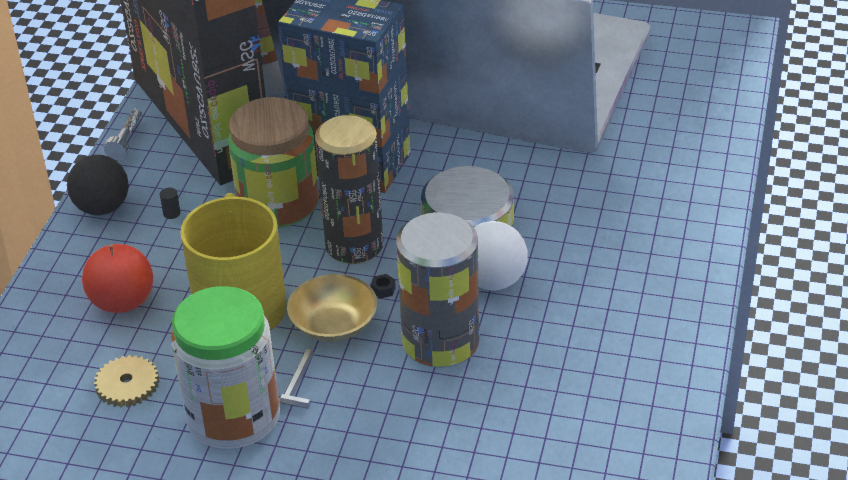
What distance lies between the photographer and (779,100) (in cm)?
290.4

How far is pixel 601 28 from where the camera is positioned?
68.84 inches

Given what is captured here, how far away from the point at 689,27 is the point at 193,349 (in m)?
0.743

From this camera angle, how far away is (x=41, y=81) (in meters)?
3.017

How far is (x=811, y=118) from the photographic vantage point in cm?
286.3

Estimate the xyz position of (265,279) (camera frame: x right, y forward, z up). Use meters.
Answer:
(-0.134, 1.403, -0.033)

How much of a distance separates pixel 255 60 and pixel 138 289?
0.801 feet

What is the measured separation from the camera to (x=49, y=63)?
10.036 ft

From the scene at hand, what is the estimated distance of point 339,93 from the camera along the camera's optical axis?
4.973 ft

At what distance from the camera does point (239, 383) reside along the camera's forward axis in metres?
1.289

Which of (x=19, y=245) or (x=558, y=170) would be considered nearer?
(x=558, y=170)

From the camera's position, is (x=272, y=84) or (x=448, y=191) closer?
(x=448, y=191)

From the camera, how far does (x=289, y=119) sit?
1501 millimetres

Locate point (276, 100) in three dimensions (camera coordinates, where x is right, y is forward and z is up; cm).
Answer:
(-13.5, 152.3, 12.8)

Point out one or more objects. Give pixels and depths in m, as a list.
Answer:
- box (350, 70): 1.493 m
- laptop (513, 66): 1.544 m

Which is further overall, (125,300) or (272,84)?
(272,84)

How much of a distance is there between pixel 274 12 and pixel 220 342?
0.444 m

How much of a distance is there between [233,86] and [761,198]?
0.788 m
